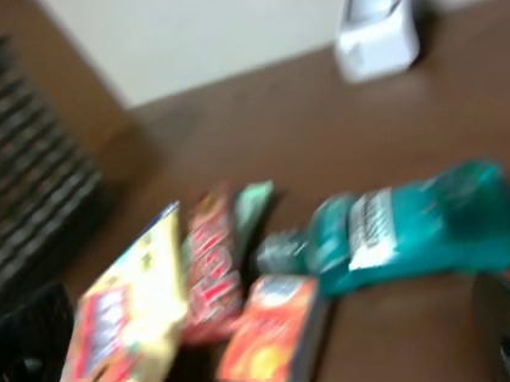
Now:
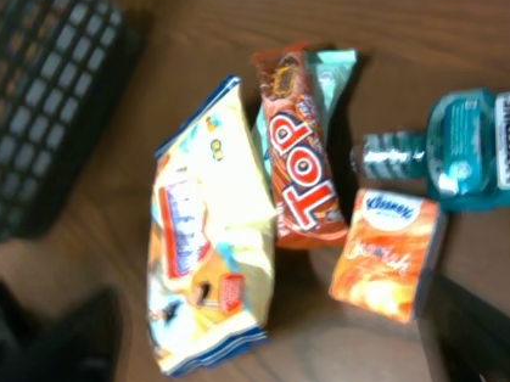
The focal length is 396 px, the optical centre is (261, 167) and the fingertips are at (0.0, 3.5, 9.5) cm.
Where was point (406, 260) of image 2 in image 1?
[284, 328]
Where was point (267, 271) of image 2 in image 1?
[166, 356]
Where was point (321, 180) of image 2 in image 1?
[228, 273]
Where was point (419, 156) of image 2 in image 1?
[304, 244]
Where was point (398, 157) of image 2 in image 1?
[289, 247]
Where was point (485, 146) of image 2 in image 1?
[347, 226]
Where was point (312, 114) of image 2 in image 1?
[227, 225]
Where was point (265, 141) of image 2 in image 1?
[191, 252]
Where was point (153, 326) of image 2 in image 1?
out of view
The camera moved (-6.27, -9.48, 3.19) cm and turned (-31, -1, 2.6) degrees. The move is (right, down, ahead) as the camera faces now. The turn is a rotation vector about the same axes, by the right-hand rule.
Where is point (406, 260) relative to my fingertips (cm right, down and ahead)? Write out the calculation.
Same point in image 1: (284, 328)
Lens distortion: small
Without the rotation = (284, 328) rotated by (31, 1, -2.6) degrees = (292, 104)
Disparity in y = 104 - 260 = -156 px
Pixels from centre = 104 - 167 = -63 px
Depth = (focal length * move down - pixels from centre * move ahead) / disparity = (396 * (-9.48) - (-63) * 3.19) / (-156) = (-3754.08 - (-200.97)) / (-156) = -3553.11 / (-156) = 22.8 cm
Right of the camera = (x - centre x) * depth / focal length = (406 - 261) * 22.8 / 396 = 8.3 cm
Down from the camera = (y - centre y) * depth / focal length = (260 - 167) * 22.8 / 396 = 5.4 cm
From the fingertips = (right, down, depth) - fingertips = (8.3, 5.4, 22.8) - (0.0, 3.5, 9.5) = (8.3, 1.9, 13.3) cm
Between the fingers? no
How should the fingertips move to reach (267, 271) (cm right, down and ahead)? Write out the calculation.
Same point in image 1: (166, 356)
Lens distortion: small
Without the rotation = (166, 356) rotated by (31, 1, -2.6) degrees = (185, 132)
Disparity in y = 132 - 271 = -139 px
Pixels from centre = 132 - 167 = -35 px
Depth = (focal length * move down - pixels from centre * move ahead) / disparity = (396 * (-9.48) - (-35) * 3.19) / (-139) = (-3754.08 - (-111.65)) / (-139) = -3642.43 / (-139) = 26.2 cm
Right of the camera = (x - centre x) * depth / focal length = (267 - 261) * 26.2 / 396 = 0.4 cm
Down from the camera = (y - centre y) * depth / focal length = (271 - 167) * 26.2 / 396 = 6.9 cm
From the fingertips = (right, down, depth) - fingertips = (0.4, 6.9, 26.2) - (0.0, 3.5, 9.5) = (0.4, 3.4, 16.7) cm
Between the fingers? no
